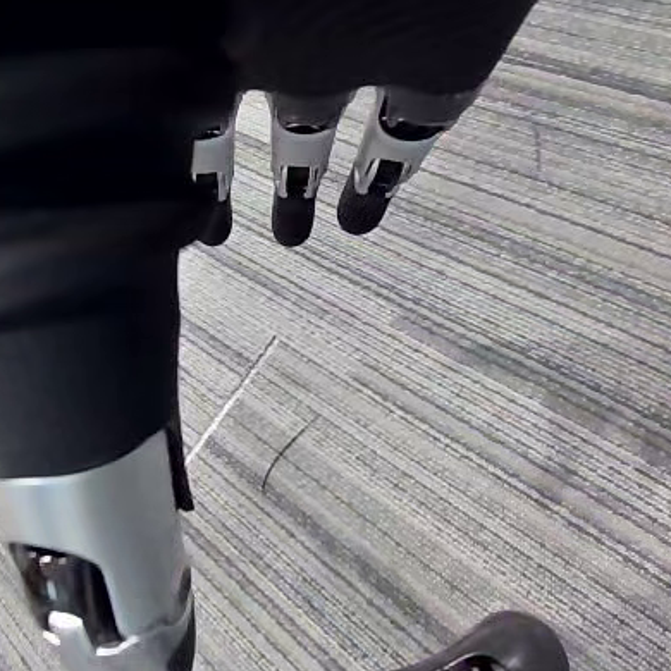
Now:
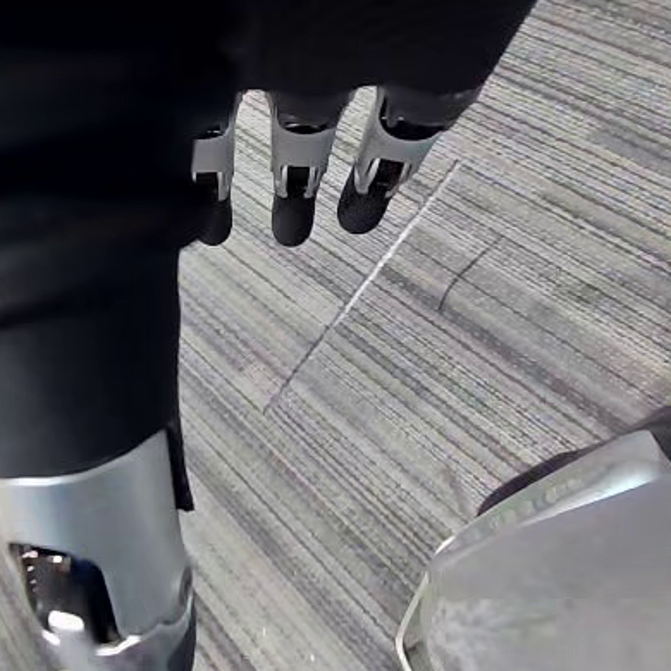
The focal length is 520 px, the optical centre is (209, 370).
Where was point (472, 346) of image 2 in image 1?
[296, 534]
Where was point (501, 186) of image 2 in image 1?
[316, 364]
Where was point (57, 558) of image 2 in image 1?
on the gripper
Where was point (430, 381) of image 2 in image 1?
[256, 573]
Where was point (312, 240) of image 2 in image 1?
hidden
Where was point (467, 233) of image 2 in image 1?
[286, 409]
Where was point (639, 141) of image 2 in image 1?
[436, 329]
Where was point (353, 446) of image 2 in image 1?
hidden
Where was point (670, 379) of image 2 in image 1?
[492, 582]
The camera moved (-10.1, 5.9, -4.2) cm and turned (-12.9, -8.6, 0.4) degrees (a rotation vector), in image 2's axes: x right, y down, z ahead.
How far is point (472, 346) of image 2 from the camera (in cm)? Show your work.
Same point in image 1: (296, 534)
Lens distortion: small
Corrected for the turn = (296, 534) rotated by (12.9, 8.6, -0.4) degrees = (374, 414)
Disparity in x = 374 − 472 = -98 px
Pixels from centre = 374 − 209 = 165 px
Depth = (focal length × move right − pixels from centre × move ahead) ÷ disparity = (520 × (-10.1) − 165 × (-4.2)) ÷ (-98) = (-5252 − (-693)) ÷ (-98) = -4559 ÷ (-98) = 46.5 cm
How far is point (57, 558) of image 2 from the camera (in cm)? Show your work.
Same point in image 1: it moves with the camera, so can't triangulate
Estimated depth ≈ 6.5 cm
